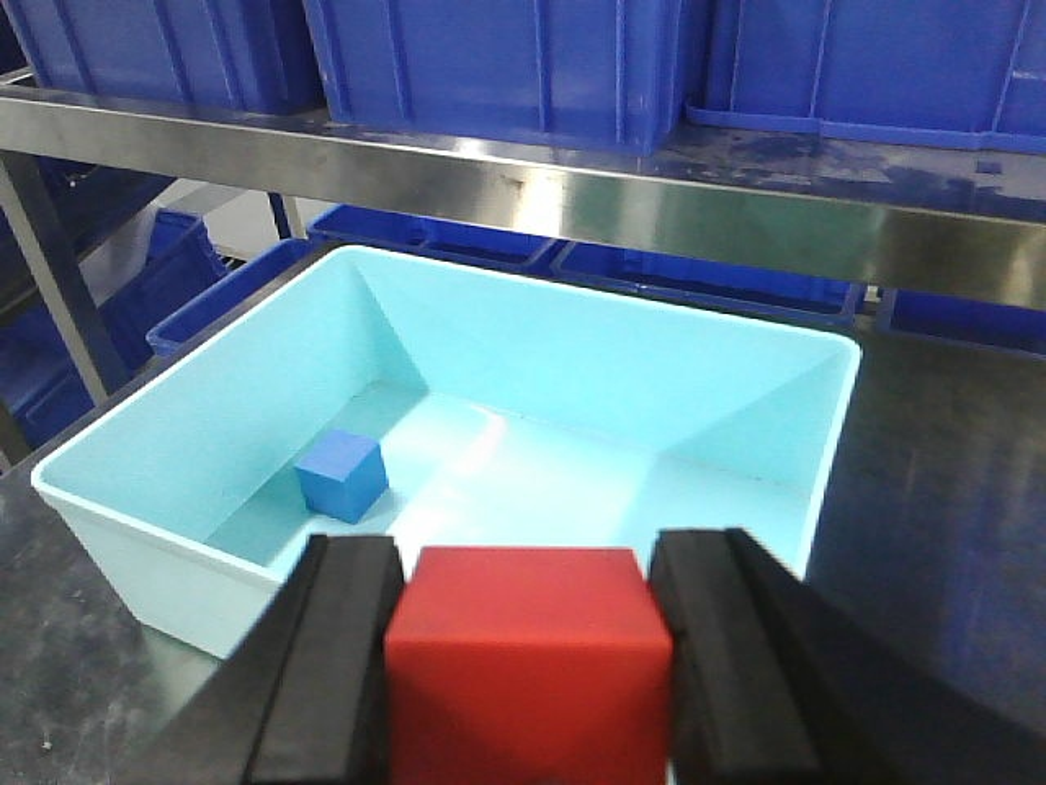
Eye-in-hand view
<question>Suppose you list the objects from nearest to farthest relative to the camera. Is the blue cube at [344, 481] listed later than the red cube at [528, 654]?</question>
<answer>yes</answer>
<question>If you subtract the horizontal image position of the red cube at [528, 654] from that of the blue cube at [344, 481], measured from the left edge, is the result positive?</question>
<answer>no</answer>
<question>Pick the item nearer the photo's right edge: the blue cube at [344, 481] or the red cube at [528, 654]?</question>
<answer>the red cube</answer>
